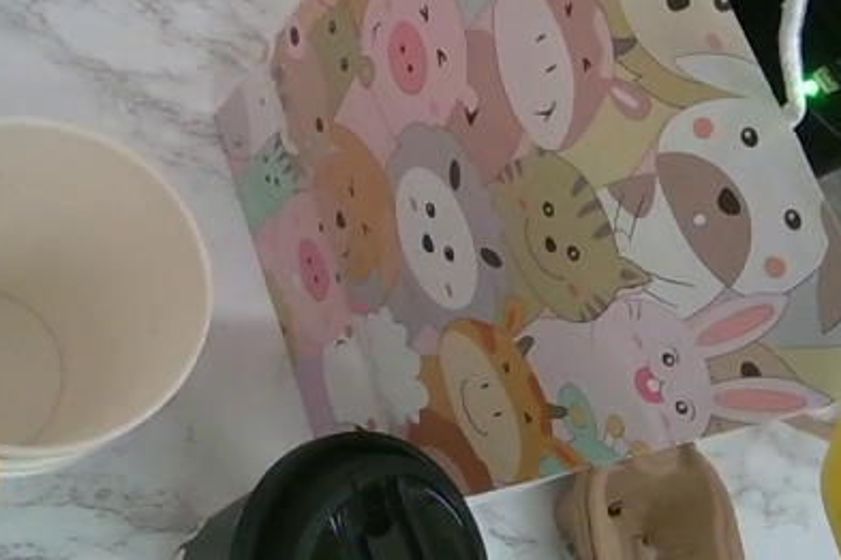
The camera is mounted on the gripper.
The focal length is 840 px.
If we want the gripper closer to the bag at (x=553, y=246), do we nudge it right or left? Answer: Right.
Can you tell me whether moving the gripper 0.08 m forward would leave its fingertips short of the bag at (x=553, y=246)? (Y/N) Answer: Y.
